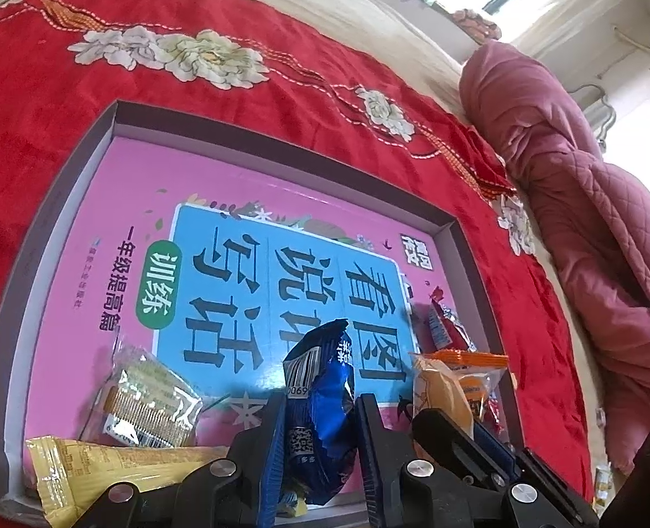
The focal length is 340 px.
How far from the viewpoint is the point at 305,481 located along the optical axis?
97mm

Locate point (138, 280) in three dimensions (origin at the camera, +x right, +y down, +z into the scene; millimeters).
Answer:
(-92, 5, 151)

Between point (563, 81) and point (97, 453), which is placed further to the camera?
point (563, 81)

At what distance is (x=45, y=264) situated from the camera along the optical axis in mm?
119

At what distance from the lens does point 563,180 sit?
584 millimetres

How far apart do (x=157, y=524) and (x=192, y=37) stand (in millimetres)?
405

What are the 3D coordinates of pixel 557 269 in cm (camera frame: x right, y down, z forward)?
(46.6, -0.6, 57.2)

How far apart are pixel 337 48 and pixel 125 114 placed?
402 mm

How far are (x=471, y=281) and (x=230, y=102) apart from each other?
25.8 cm

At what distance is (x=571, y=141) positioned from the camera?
0.602 m

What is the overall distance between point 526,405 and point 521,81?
0.653m

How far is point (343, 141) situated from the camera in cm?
31.0

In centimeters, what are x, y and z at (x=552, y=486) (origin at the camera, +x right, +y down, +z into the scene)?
(12.9, 11.7, 12.8)

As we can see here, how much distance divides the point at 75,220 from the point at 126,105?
3.27 inches

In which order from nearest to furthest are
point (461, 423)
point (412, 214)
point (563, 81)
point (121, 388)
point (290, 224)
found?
point (121, 388)
point (461, 423)
point (290, 224)
point (412, 214)
point (563, 81)

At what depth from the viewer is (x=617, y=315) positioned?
436 millimetres

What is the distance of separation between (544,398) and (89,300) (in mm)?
430

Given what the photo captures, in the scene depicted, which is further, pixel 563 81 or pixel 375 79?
pixel 563 81

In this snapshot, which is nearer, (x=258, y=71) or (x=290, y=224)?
(x=290, y=224)

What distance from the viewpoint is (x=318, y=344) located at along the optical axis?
0.120 metres

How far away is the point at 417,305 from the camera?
0.252 meters

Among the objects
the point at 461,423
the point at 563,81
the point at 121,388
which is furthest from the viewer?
the point at 563,81

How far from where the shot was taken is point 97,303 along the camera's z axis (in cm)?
13.3
